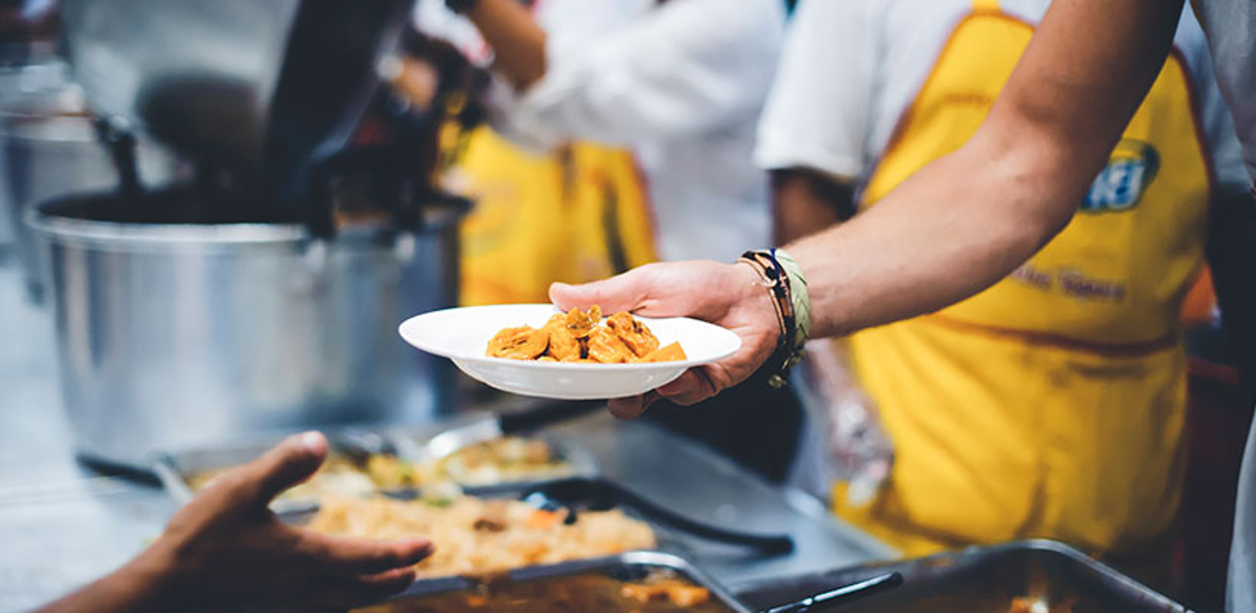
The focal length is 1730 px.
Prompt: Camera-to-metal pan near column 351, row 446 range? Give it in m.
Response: 1.59 m

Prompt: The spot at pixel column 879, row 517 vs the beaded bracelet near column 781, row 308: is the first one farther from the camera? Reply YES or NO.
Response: YES

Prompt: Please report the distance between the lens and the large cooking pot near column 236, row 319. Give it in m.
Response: 1.54 m

